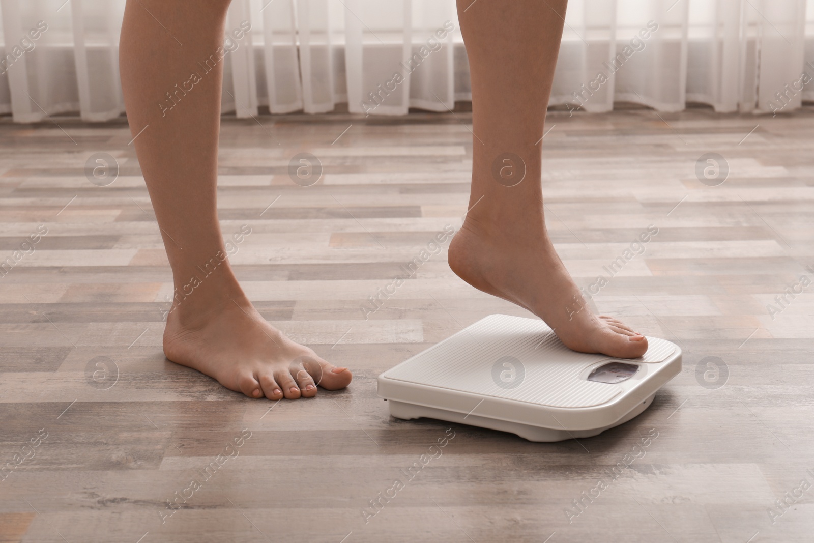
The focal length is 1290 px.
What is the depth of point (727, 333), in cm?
162.8
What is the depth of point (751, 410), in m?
1.414
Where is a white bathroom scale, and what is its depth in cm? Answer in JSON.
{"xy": [525, 381], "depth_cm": 139.2}
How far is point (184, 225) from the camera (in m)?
1.474
